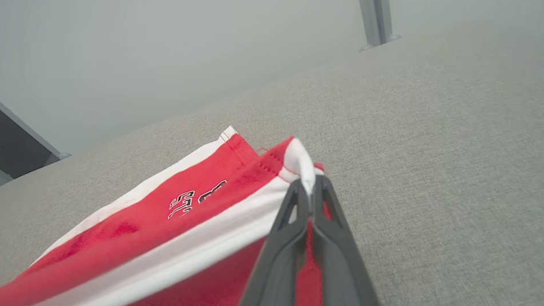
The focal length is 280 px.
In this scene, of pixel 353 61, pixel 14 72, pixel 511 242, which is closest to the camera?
pixel 511 242

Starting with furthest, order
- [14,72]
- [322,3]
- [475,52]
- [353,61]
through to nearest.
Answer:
1. [14,72]
2. [322,3]
3. [353,61]
4. [475,52]

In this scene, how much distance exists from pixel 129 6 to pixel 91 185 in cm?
43.4

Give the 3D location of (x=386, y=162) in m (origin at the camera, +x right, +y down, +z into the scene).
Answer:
(0.095, 0.008, 0.223)

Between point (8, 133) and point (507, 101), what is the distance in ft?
5.874

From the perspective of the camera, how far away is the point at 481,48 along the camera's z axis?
0.294m

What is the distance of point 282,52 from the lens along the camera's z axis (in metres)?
0.688

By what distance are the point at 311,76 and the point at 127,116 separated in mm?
619

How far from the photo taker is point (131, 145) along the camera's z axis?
17.11 inches

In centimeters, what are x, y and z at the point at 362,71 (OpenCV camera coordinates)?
(11.4, -10.4, 35.0)

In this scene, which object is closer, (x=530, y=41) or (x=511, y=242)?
(x=511, y=242)

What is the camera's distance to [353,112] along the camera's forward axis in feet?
0.943

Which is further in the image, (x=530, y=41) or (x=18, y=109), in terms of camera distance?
(x=18, y=109)

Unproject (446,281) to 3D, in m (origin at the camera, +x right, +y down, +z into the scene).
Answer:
(0.102, 0.076, 0.151)

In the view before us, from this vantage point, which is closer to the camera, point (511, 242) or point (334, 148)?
point (511, 242)

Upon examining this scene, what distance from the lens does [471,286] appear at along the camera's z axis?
14.4cm

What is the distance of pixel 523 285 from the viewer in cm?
13.4

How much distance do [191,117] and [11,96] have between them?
65.4cm

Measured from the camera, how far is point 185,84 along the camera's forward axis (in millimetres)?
753

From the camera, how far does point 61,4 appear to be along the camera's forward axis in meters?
0.635

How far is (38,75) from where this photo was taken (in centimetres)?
74.4

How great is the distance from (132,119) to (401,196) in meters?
0.799

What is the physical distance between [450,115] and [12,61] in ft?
3.039
